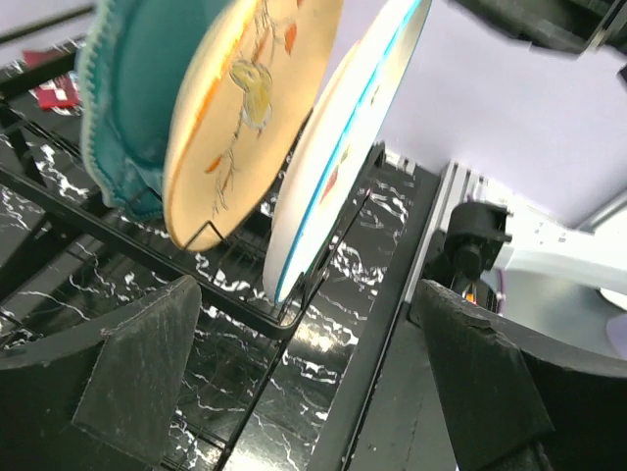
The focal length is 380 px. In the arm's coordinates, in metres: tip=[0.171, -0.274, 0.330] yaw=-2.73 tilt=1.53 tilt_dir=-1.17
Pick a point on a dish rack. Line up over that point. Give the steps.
Dish rack: at (69, 221)
Going straight down, the gripper lands at: (231, 442)
Gap right in the picture: about -0.131 m
Gap up in the picture: about 0.073 m
Picture right, in the arm's axes = (cos(yaw), sin(yaw)) = (cos(-2.73), sin(-2.73)) = (-0.916, -0.400)
Picture up, in the arm's axes = (-sin(yaw), cos(yaw)) = (0.400, -0.916)
Move = gap right * picture right + gap up * picture up = -0.131 * (-0.916, -0.400) + 0.073 * (0.400, -0.916) = (0.149, -0.014) m
Goal = tip + move = (0.171, -0.274) + (0.149, -0.014) = (0.320, -0.288) m
Distance to move = sqrt(0.149^2 + (-0.014)^2) = 0.150 m
Lined up already (within 0.02 m)? 0.150 >= 0.02, so no
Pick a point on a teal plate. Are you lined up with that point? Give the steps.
Teal plate: at (142, 43)
Going straight down, the gripper lands at: (231, 442)
Gap right in the picture: about -0.096 m
Gap up in the picture: about 0.127 m
Picture right, in the arm's axes = (cos(yaw), sin(yaw)) = (cos(-2.73), sin(-2.73)) = (-0.916, -0.400)
Picture up, in the arm's axes = (-sin(yaw), cos(yaw)) = (0.400, -0.916)
Move = gap right * picture right + gap up * picture up = -0.096 * (-0.916, -0.400) + 0.127 * (0.400, -0.916) = (0.139, -0.078) m
Goal = tip + move = (0.171, -0.274) + (0.139, -0.078) = (0.310, -0.352) m
Distance to move = sqrt(0.139^2 + (-0.078)^2) = 0.159 m
Lined up (within 0.02 m)? 0.159 >= 0.02, so no
